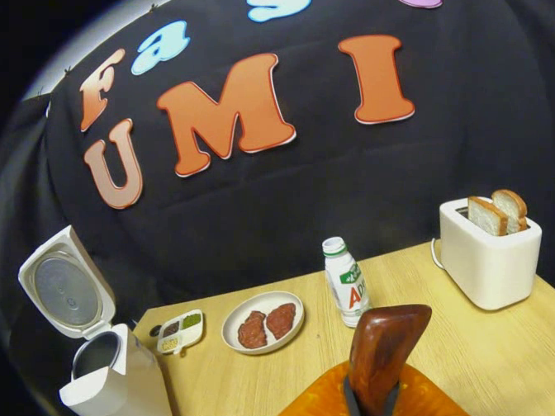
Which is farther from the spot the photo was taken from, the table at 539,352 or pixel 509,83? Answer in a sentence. Pixel 509,83 is further away.
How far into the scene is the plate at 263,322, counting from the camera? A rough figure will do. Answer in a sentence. It's about 537 millimetres away.
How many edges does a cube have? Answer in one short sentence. A cube has twelve edges.
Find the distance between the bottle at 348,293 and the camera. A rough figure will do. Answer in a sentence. The camera is 394 millimetres from the bottle at 348,293.
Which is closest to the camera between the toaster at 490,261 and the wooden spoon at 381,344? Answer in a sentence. The wooden spoon is nearer.
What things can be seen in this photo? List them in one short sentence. There is a wooden table with a white appliance with a raised lid, a small sectioned dish, a plate of brown patties, a white and green bottle and a toaster with bread, plus large letters on a black cloth behind.
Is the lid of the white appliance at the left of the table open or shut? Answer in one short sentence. Its lid is open.
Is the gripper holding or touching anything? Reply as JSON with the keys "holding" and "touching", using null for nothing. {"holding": null, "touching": null}
